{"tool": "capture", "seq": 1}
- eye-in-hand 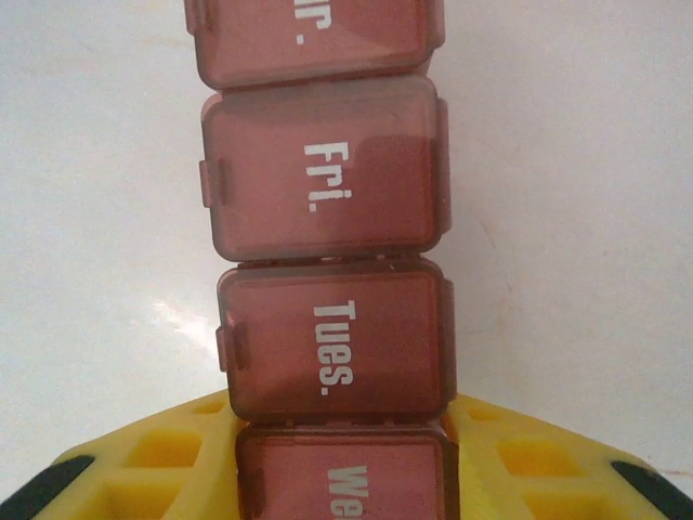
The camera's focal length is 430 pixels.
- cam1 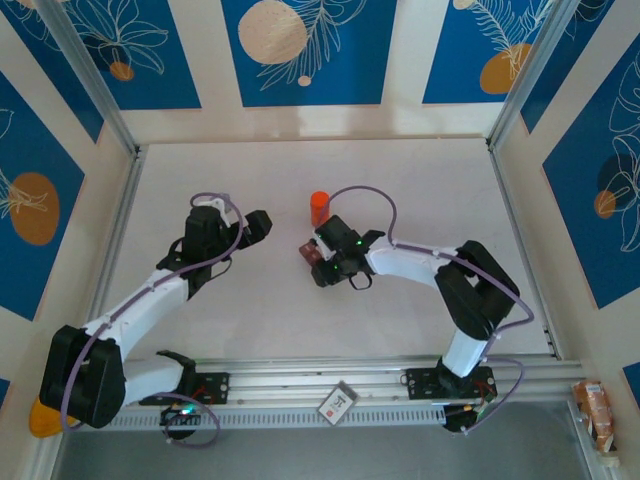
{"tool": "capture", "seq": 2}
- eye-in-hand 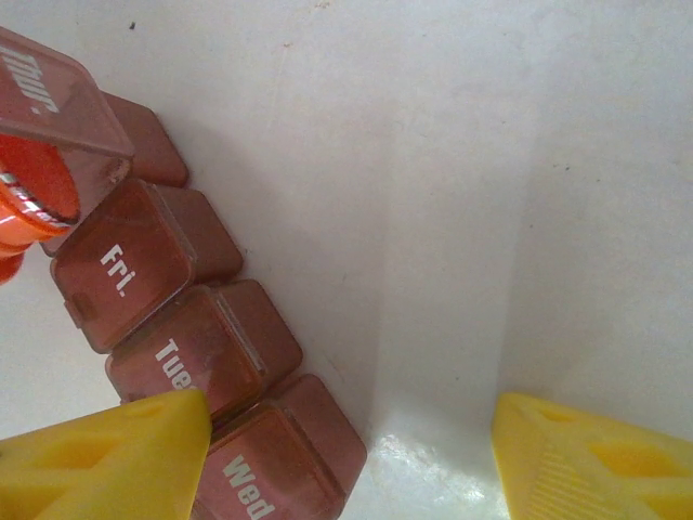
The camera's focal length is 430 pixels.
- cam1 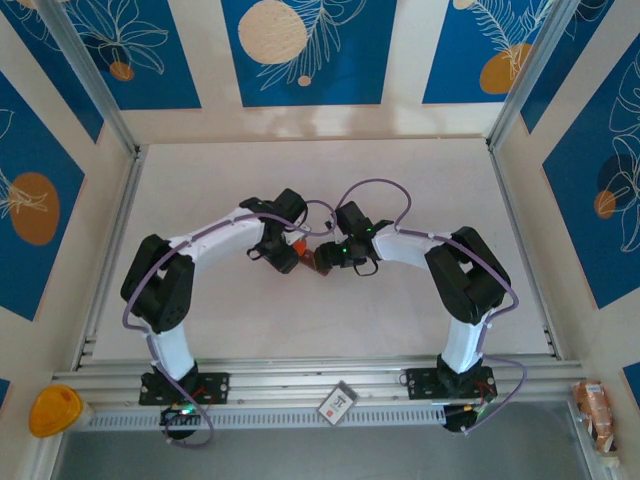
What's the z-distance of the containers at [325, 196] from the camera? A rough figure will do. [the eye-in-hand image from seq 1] 7 cm
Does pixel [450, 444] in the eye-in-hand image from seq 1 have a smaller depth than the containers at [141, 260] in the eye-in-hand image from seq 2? yes
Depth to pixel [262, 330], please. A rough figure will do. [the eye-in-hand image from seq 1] 7 cm
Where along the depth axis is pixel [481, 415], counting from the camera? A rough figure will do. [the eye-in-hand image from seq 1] 8 cm
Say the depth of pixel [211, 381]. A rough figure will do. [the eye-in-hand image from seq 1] 13 cm
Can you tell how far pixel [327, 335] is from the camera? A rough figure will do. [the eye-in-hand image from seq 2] 11 cm
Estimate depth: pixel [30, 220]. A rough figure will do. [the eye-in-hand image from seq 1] 14 cm
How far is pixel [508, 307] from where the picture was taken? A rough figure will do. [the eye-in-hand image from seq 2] 9 cm
